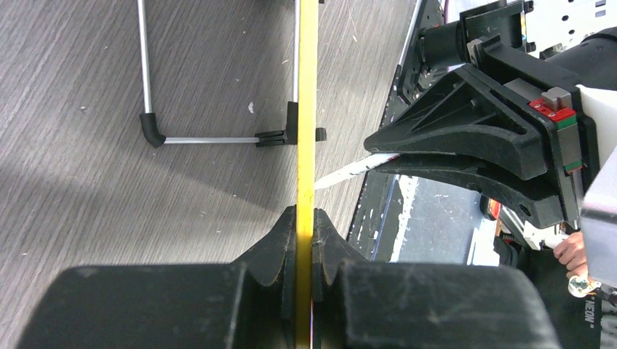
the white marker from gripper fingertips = 0.10 meters
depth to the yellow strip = 0.11 meters
